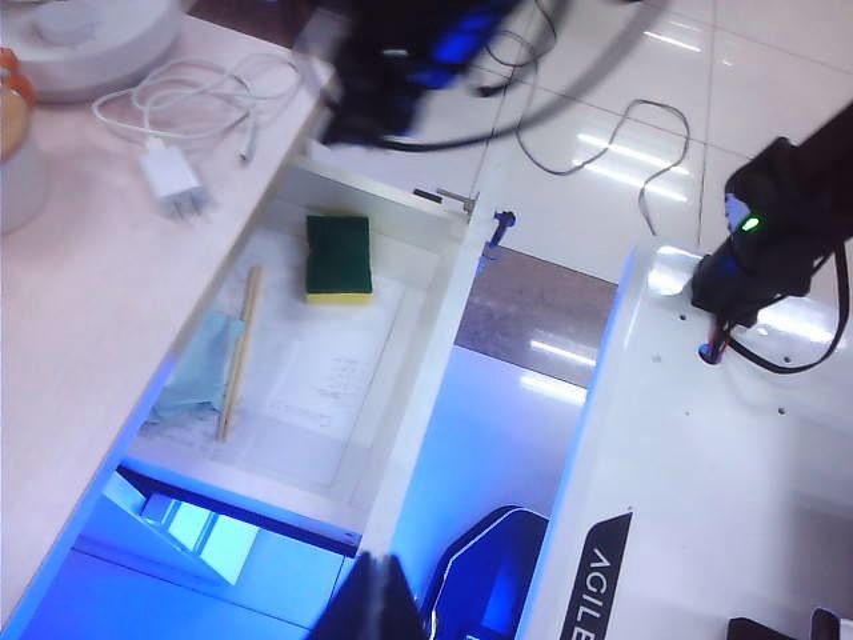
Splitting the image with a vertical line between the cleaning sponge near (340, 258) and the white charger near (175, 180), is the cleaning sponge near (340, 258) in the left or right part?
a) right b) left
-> a) right
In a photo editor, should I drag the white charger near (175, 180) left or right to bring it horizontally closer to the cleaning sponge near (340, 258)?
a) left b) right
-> b) right
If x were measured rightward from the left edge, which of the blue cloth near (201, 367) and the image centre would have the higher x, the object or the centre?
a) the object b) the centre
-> b) the centre
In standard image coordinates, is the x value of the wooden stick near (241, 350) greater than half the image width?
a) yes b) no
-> b) no
